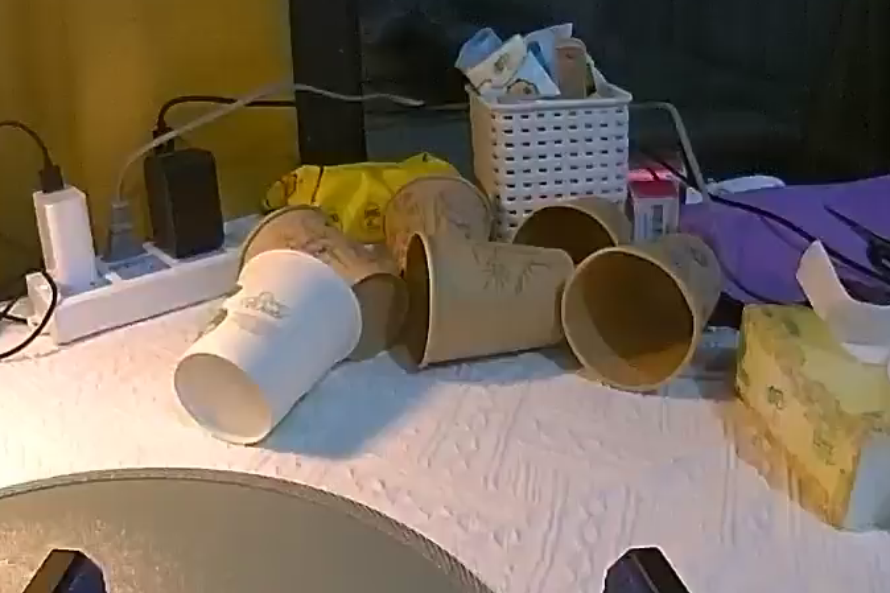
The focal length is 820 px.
- point-to-point distance the tissue box at (852, 437)–the white paper cup at (295, 318) (inches): 10.4
- camera-to-white basket at (544, 145) distance (inches): 21.7
- the white paper cup at (295, 318)_width (inches): 2.2
- true length of the white paper cup at (295, 318) (inches): 4.2
- the white paper cup at (295, 318) range from camera (inches): 15.8
